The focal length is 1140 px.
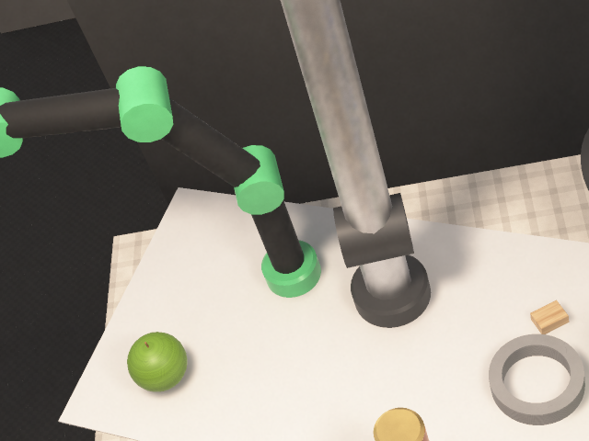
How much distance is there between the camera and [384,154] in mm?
1880

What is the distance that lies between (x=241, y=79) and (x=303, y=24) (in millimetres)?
658

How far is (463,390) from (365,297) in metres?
0.17

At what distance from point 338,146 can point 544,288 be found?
0.35m

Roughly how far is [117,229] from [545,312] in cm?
165.9

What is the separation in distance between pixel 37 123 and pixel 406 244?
17.15 inches

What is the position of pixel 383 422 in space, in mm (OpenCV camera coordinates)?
(91, 207, 1164)

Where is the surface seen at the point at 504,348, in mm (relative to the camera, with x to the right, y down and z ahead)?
(242, 148, 1313)

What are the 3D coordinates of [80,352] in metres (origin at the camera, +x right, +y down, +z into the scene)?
(-0.492, 0.304, 2.608)

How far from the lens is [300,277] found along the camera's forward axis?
143.3cm

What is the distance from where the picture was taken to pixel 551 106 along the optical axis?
1805 mm

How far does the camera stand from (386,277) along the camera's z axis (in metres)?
1.34

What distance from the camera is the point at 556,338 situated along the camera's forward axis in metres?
1.31

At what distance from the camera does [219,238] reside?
1.55m

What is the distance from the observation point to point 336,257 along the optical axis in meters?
1.48

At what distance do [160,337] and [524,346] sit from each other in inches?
17.10

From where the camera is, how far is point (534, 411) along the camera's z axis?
1255 millimetres

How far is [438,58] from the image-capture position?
1719 mm
